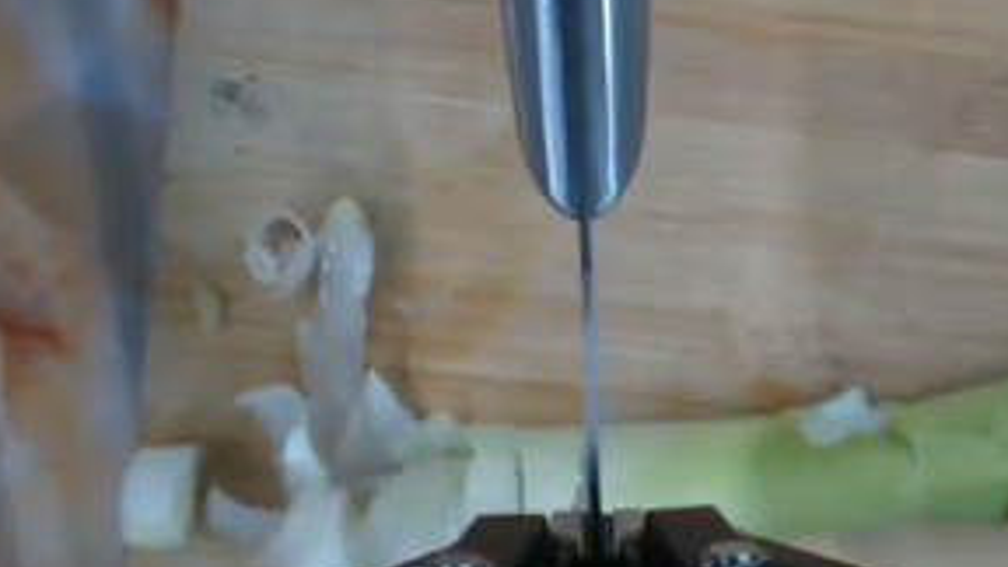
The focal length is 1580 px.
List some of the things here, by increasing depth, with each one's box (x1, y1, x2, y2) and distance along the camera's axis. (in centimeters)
1. white leek piece: [119, 444, 200, 550], 32.3 cm
2. white leek piece: [245, 214, 318, 298], 33.2 cm

